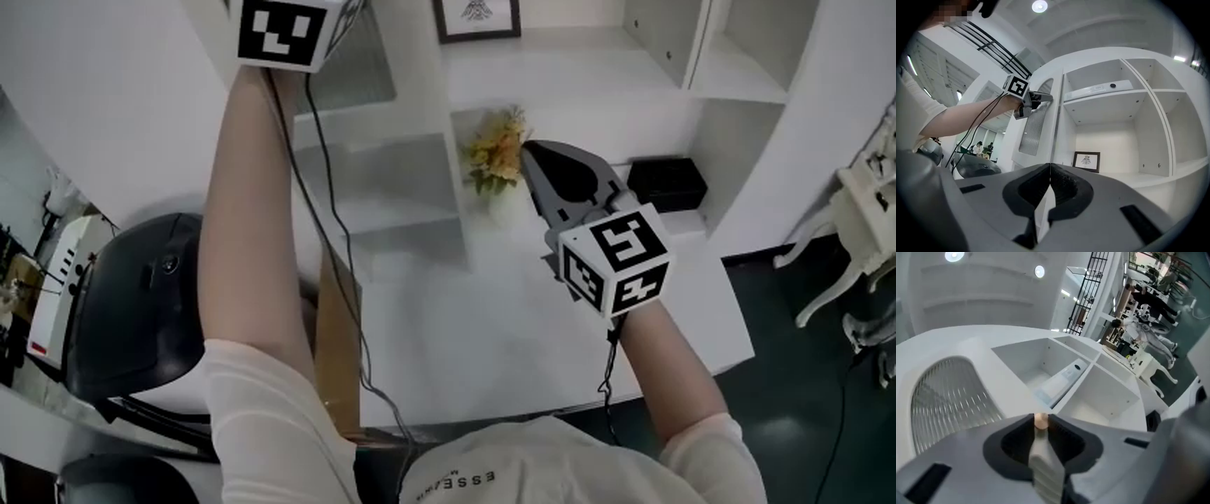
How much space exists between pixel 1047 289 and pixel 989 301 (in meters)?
3.036

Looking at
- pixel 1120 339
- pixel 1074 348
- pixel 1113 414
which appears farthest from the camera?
pixel 1120 339

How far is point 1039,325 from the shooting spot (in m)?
4.910

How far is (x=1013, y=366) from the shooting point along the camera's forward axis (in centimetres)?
43.1

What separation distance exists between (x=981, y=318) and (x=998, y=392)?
179.45 inches

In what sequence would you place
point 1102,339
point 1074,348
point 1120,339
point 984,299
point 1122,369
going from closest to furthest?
point 1122,369 < point 1074,348 < point 984,299 < point 1120,339 < point 1102,339

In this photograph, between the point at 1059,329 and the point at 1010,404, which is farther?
the point at 1059,329

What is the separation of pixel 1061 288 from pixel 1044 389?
248.04 inches

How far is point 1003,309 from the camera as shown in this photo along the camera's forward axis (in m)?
3.001

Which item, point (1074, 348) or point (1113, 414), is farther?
point (1074, 348)

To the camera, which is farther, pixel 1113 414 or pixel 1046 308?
pixel 1046 308

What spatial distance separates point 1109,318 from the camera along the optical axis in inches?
114.10

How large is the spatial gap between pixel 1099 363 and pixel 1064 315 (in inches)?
233.39

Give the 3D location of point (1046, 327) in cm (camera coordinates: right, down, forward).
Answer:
(-38.1, -322.3, 515.1)

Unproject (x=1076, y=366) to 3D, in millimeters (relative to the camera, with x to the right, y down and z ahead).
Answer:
(93, -44, 343)

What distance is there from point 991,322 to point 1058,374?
15.184ft

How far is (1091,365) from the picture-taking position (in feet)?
1.379

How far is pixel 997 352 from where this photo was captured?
31.0 cm

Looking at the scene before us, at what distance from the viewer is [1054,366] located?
59.0 cm

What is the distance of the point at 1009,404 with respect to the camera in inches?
4.90

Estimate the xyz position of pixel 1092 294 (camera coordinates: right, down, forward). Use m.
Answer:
(2.067, -4.015, 3.190)

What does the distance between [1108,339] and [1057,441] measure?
732.4 centimetres

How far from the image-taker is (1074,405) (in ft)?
1.654
